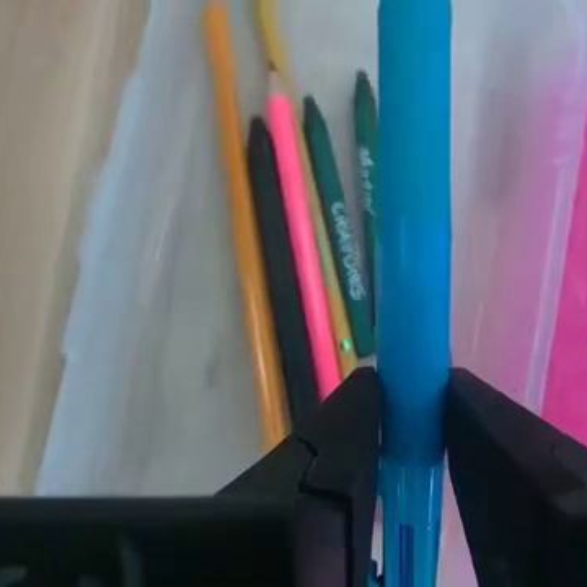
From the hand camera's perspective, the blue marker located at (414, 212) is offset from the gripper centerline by 38 mm up.
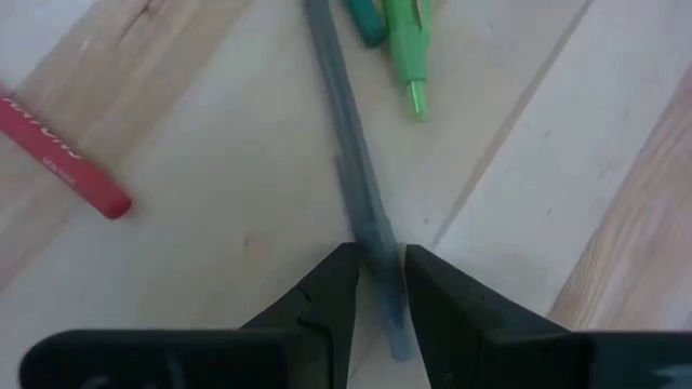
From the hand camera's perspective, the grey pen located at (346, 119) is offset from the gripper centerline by 42 mm up.
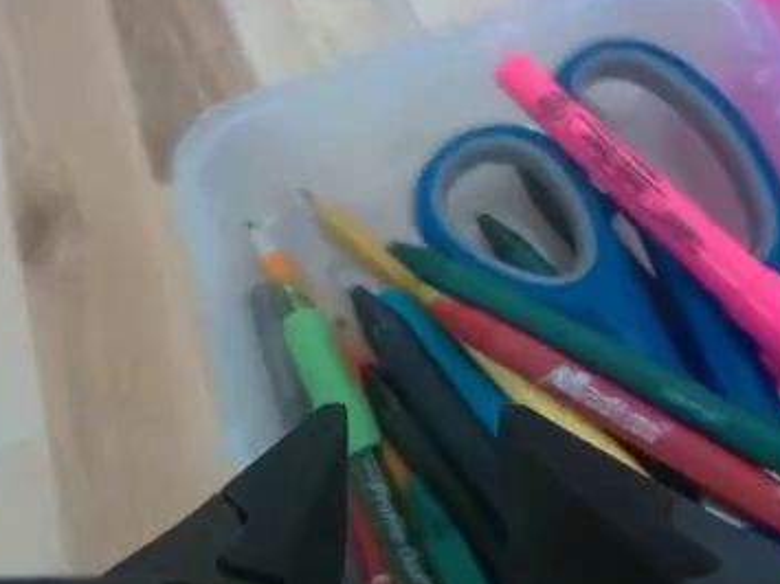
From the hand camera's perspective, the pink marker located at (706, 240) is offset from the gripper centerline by 20 mm up.
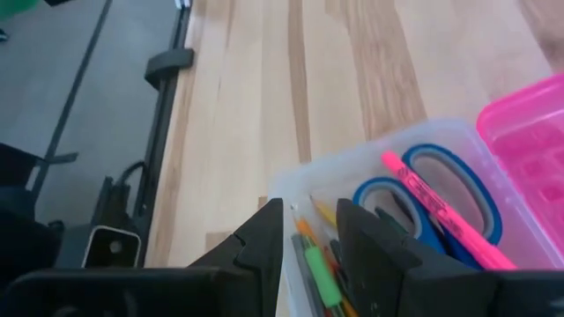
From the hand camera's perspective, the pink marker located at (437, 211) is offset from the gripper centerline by 28 mm down.
